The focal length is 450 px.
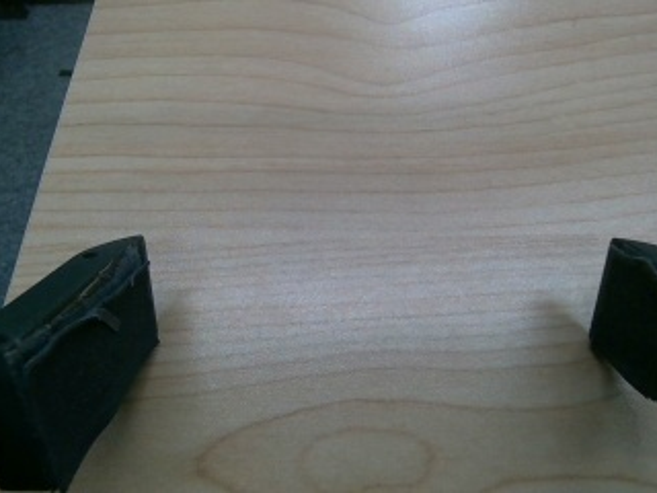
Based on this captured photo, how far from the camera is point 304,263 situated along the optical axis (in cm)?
10.4

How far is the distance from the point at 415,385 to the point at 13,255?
3.381ft

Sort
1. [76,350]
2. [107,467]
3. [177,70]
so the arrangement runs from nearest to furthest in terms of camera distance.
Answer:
[76,350]
[107,467]
[177,70]

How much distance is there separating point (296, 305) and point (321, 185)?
1.24 inches

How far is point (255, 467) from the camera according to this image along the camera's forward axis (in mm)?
87

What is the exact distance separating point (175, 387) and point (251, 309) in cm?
2.2

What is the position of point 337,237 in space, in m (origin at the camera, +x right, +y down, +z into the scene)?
(0.002, -0.002, 0.107)

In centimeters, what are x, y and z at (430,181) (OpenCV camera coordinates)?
(2.6, -1.6, 11.3)

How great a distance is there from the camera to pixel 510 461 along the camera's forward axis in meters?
0.09

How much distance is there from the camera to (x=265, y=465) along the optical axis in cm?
8.7

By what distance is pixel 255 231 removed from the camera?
0.354 feet

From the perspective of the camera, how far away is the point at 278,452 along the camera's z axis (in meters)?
0.09

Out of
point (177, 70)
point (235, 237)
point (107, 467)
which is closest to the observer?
point (107, 467)

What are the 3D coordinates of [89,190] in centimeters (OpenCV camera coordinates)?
(-6.1, -1.4, 11.3)

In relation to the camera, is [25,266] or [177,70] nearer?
[25,266]

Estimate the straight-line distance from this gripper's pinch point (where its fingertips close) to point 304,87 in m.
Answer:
0.05

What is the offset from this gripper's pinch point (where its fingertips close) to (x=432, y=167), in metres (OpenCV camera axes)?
(0.017, -0.022, 0.003)

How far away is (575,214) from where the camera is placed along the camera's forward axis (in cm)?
10.9

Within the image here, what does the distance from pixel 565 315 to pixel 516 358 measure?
0.051 ft

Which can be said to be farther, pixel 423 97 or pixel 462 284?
pixel 423 97

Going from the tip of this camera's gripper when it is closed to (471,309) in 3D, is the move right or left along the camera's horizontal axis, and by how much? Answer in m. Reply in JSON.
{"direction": "right", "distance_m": 0.022}

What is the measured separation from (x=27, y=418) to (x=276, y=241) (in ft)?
0.20

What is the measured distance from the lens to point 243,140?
11.9cm

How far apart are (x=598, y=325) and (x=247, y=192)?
8.3cm

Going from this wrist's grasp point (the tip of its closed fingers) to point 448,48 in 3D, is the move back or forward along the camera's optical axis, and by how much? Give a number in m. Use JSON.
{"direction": "forward", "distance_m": 0.020}

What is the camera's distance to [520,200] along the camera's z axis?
11.0 centimetres

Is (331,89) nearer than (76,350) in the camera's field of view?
No
